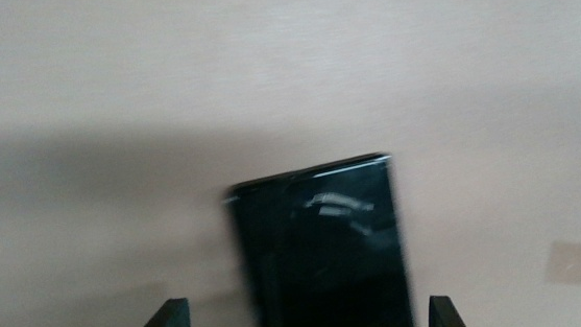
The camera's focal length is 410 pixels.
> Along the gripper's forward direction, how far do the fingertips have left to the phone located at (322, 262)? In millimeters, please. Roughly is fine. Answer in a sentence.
The forward offset of the phone located at (322, 262) from the gripper's fingertips along the gripper's axis is 13 mm.
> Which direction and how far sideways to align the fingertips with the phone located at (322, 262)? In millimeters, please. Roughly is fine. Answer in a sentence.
The left/right displacement of the phone located at (322, 262) relative to the tool tip is 4 mm right.
